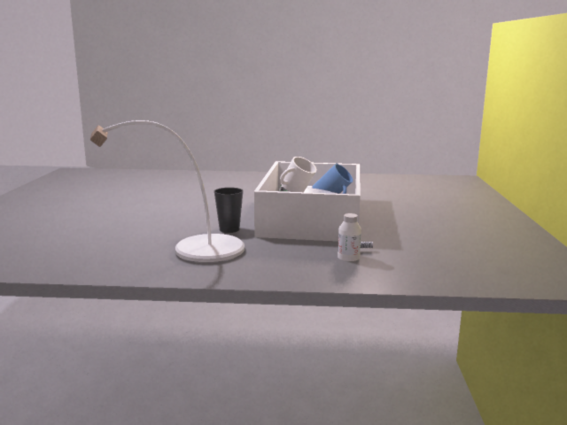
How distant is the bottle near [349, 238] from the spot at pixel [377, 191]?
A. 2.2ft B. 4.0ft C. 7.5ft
A.
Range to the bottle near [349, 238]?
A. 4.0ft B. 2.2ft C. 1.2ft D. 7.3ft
A.
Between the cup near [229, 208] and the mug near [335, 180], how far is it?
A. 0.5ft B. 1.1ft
B.
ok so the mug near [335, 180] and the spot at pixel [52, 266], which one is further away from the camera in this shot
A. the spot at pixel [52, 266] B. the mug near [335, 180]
B.
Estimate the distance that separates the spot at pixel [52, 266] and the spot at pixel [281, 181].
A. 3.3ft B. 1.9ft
B.
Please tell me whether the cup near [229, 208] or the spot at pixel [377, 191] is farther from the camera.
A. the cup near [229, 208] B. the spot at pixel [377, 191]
B.
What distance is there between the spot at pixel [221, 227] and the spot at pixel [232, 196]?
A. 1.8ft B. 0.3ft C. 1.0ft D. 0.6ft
B.
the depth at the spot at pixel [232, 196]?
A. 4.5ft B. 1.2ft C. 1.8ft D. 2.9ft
A.
